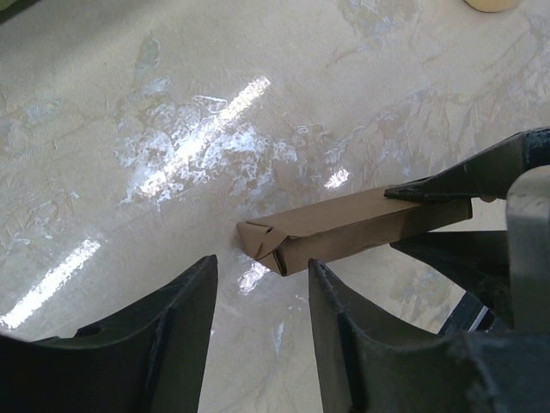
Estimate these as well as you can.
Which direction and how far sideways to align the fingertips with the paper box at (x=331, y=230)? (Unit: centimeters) About 3.5 cm right.
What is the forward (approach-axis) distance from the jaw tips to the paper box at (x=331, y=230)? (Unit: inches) That'd be 1.1 in.
